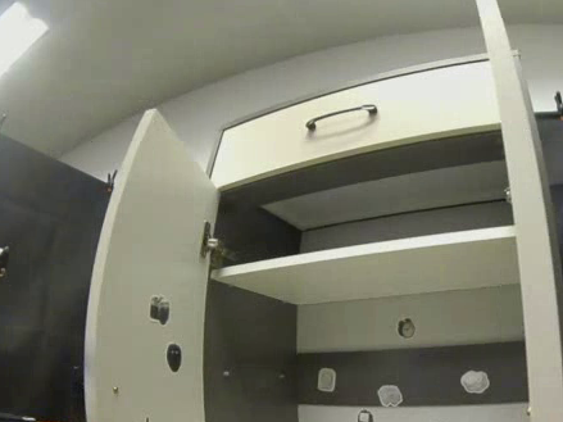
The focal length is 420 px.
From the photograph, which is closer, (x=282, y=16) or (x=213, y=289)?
(x=213, y=289)

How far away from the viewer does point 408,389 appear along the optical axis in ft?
2.289

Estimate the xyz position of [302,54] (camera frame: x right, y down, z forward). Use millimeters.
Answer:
(40, -1302, 2852)

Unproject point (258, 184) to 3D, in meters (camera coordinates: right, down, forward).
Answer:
(-0.043, -0.055, 0.740)

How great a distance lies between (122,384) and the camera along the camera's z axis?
1.539 ft

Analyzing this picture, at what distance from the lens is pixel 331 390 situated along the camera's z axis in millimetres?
795

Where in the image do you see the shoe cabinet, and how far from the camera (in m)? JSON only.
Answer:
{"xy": [375, 398], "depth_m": 0.729}

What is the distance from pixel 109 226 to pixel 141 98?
128.08 inches

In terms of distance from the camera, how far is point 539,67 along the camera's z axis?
75.23 inches

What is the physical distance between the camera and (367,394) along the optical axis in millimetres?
744

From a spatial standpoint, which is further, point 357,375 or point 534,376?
point 357,375

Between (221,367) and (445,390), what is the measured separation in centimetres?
42.3

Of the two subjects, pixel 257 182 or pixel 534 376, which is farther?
pixel 257 182

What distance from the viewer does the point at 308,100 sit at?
0.756m

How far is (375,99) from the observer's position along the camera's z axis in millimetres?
654

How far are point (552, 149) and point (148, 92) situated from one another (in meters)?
3.213

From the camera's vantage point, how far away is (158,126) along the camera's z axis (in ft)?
2.119

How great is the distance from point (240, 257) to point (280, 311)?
0.603ft
